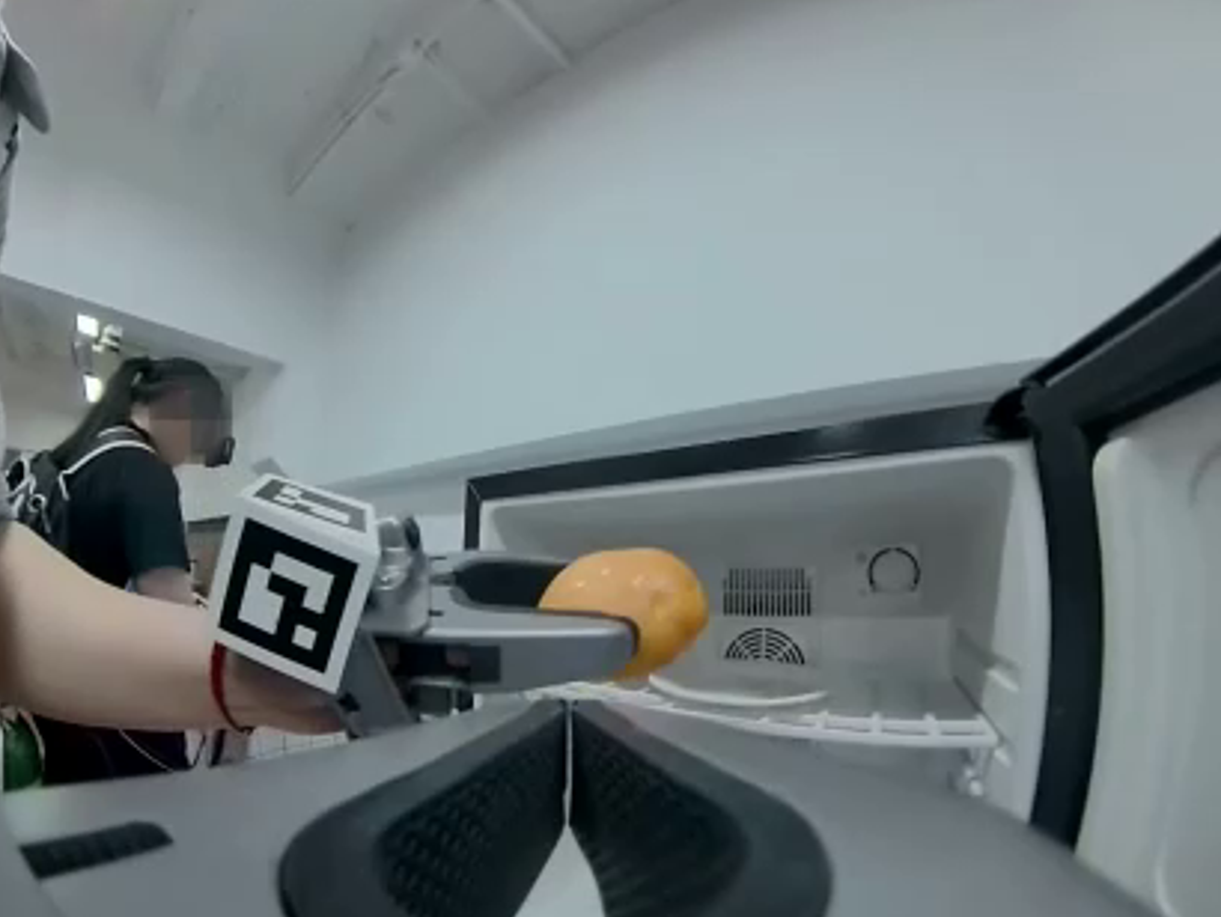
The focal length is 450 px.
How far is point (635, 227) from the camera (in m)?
1.098
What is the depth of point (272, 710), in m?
0.180
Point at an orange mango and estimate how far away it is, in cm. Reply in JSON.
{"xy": [626, 602], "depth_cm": 21.3}
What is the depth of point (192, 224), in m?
1.715
